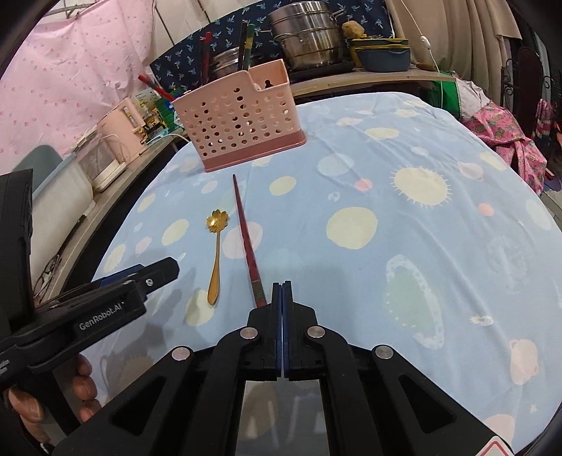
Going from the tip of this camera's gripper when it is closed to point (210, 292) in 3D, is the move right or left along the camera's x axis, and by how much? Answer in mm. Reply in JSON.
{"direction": "left", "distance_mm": 65}

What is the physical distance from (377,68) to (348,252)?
2.670 feet

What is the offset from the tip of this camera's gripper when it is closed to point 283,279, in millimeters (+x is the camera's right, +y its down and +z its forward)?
(0, -2, 41)

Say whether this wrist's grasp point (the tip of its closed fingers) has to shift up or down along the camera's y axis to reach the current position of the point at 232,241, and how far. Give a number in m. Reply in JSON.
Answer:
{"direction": "up", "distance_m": 0.031}

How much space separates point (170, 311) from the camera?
18.2 centimetres

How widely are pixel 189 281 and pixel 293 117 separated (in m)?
0.272

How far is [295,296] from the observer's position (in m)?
0.157

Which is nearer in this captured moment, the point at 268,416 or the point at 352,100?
the point at 268,416

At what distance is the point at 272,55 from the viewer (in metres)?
0.917

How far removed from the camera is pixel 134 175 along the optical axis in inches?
19.44

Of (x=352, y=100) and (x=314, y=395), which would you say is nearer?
(x=314, y=395)

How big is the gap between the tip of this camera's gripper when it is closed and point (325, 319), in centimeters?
3.5

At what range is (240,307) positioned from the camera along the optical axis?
0.538 ft

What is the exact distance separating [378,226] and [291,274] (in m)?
0.085

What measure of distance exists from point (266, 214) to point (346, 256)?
0.102 metres

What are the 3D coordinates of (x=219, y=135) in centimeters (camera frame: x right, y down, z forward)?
(-10.2, -16.2, 31.4)

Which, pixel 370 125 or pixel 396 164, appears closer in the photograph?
pixel 396 164

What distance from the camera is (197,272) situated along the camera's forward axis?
0.673 feet

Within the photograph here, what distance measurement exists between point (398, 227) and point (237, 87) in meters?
0.278

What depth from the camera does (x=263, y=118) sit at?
11.67 inches

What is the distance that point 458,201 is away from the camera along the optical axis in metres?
0.159

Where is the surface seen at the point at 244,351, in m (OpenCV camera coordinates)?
(-0.014, 0.042, 0.070)

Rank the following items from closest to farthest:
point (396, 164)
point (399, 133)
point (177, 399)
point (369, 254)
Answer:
point (177, 399) < point (369, 254) < point (396, 164) < point (399, 133)

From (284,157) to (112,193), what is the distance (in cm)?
46.5

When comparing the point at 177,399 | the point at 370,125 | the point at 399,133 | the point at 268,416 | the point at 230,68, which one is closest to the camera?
the point at 177,399

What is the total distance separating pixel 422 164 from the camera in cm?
20.7

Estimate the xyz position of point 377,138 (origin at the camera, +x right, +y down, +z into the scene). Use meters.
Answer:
(0.136, -0.140, 0.271)
